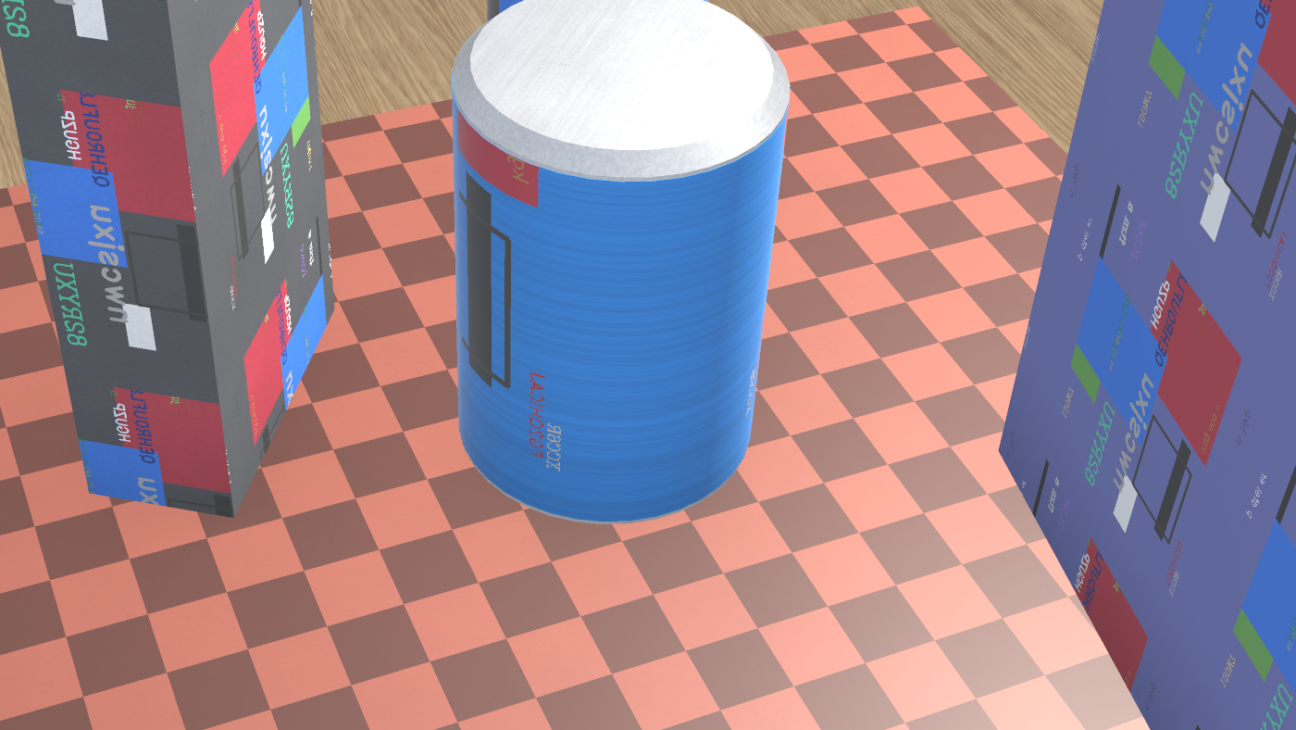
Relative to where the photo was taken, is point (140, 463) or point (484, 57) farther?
point (140, 463)

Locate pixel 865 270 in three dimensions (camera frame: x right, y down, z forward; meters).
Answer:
(0.061, -0.027, 0.550)

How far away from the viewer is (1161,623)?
16.48 inches

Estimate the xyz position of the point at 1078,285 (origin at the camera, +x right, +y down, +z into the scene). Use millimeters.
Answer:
(97, -18, 437)

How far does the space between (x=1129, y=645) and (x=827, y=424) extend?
102 mm

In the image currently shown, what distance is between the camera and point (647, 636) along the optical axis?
0.44 m

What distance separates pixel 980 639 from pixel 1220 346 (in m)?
0.10

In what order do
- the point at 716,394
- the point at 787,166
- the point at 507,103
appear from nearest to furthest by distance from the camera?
the point at 507,103
the point at 716,394
the point at 787,166

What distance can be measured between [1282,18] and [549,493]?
201mm

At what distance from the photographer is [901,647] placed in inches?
17.55

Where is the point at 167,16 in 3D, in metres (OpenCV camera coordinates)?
(-0.092, -0.067, 0.373)

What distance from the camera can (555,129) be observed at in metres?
0.40

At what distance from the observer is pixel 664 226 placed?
40.7cm

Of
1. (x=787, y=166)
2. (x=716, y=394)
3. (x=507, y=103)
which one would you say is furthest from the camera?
(x=787, y=166)

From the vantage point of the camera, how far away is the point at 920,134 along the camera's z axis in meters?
0.60

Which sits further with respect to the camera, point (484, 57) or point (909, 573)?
point (909, 573)

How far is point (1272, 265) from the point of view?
1.171 feet

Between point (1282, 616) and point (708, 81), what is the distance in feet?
0.53

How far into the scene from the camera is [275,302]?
1.542 feet

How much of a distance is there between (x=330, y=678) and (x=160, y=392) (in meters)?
0.08

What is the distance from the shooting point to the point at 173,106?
38.7 cm

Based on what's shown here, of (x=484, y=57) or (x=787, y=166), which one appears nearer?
(x=484, y=57)

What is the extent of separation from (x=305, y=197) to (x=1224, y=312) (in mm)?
225
